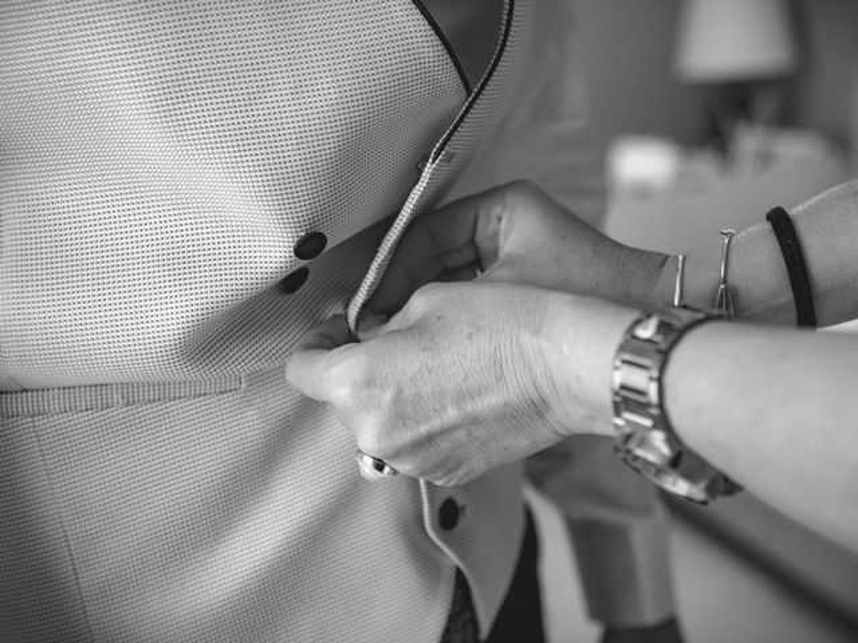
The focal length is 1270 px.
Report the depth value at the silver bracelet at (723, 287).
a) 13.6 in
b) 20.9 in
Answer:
b) 20.9 in
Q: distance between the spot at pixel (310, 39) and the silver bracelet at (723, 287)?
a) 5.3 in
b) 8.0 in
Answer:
b) 8.0 in
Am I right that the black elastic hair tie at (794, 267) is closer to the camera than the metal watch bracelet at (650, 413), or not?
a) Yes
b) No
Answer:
b) No
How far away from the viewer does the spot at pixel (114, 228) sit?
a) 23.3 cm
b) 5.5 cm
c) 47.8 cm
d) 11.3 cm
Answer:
c) 47.8 cm
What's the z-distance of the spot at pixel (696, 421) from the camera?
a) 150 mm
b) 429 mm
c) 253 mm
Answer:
b) 429 mm
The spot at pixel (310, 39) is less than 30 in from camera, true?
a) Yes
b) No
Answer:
a) Yes
